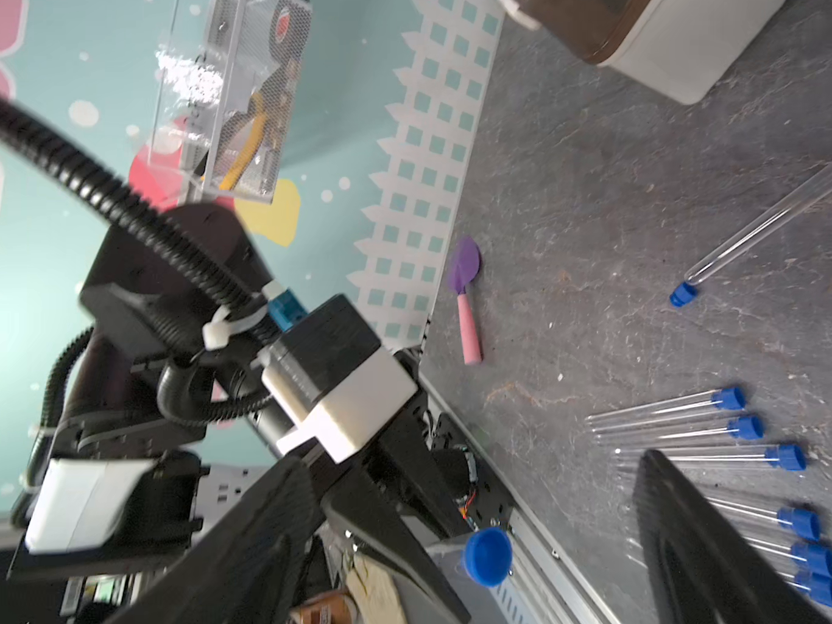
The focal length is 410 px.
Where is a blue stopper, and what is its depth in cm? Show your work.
Pixel: (489, 546)
Edge pixels: (463, 557), (511, 557)
Apparent span = 511 − 463 = 48 px
Real span ≈ 1.7 cm
Depth = focal length × real span / apparent span = 410 × 1.7 / 48 = 14.5 cm
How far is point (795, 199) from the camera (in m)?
0.31
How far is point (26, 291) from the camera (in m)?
0.56
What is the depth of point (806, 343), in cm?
29.2
